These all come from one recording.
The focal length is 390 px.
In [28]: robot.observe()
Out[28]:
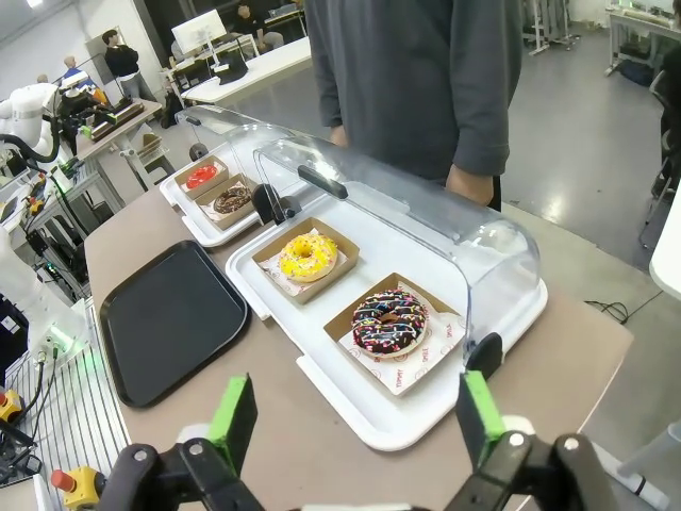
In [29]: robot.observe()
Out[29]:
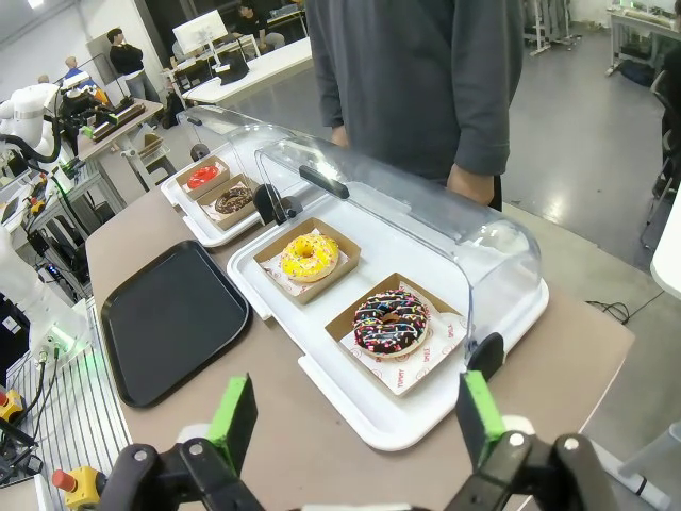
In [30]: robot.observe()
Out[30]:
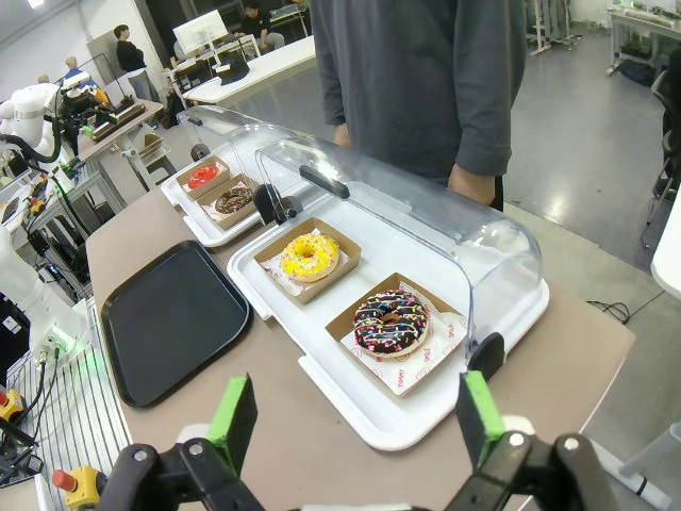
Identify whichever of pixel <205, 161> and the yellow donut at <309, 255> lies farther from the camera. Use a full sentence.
Between pixel <205, 161> and the yellow donut at <309, 255>, the object deeper in the scene is pixel <205, 161>.
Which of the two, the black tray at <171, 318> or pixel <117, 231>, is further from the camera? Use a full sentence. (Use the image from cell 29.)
Of the black tray at <171, 318> and pixel <117, 231>, the one with the larger depth is pixel <117, 231>.
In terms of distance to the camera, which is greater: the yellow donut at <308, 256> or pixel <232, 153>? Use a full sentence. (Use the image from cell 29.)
Given the yellow donut at <308, 256> and pixel <232, 153>, the farther one from the lens is pixel <232, 153>.
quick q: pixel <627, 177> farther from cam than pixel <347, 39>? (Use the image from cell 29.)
yes
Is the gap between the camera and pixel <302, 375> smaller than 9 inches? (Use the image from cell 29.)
no
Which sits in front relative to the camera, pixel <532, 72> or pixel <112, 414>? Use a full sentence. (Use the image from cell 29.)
Comparing pixel <532, 72> with pixel <112, 414>, the nearer to the camera is pixel <112, 414>.
